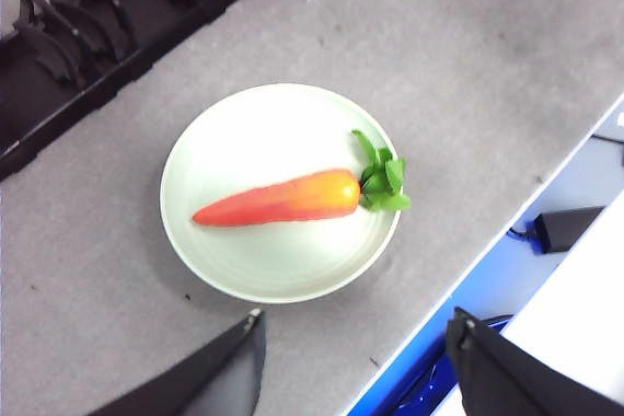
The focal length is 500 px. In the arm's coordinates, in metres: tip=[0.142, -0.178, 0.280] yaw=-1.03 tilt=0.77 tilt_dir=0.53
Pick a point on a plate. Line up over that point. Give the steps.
Plate: at (264, 258)
Going straight down, the gripper lands at: (358, 412)
Gap right in the image ≈ -0.077 m
Gap up in the image ≈ 0.120 m
Image right, in the arm's axes = (cos(yaw), sin(yaw)) = (cos(-1.03), sin(-1.03)) = (0.515, -0.857)
Image up, in the arm's axes = (-sin(yaw), cos(yaw)) = (0.857, 0.515)
Move = gap right · image right + gap up · image up = -0.077 · (0.515, -0.857) + 0.120 · (0.857, 0.515) = (0.063, 0.128) m
Goal = tip + move = (0.142, -0.178) + (0.063, 0.128) = (0.205, -0.050) m
Length of the move = √(0.063² + 0.128²) = 0.143 m
Lined up before the move (within 0.02 m)? 0.143 ≥ 0.02, so no
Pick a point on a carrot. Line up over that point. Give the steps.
Carrot: at (279, 198)
Going straight down, the gripper lands at: (358, 412)
Gap right in the image ≈ -0.063 m
Gap up in the image ≈ 0.160 m
Image right, in the arm's axes = (cos(yaw), sin(yaw)) = (cos(-1.03), sin(-1.03)) = (0.515, -0.857)
Image up, in the arm's axes = (-sin(yaw), cos(yaw)) = (0.857, 0.515)
Move = gap right · image right + gap up · image up = -0.063 · (0.515, -0.857) + 0.160 · (0.857, 0.515) = (0.105, 0.136) m
Goal = tip + move = (0.142, -0.178) + (0.105, 0.136) = (0.247, -0.042) m
Length of the move = √(0.105² + 0.136²) = 0.172 m
Lined up before the move (within 0.02 m)? 0.172 ≥ 0.02, so no
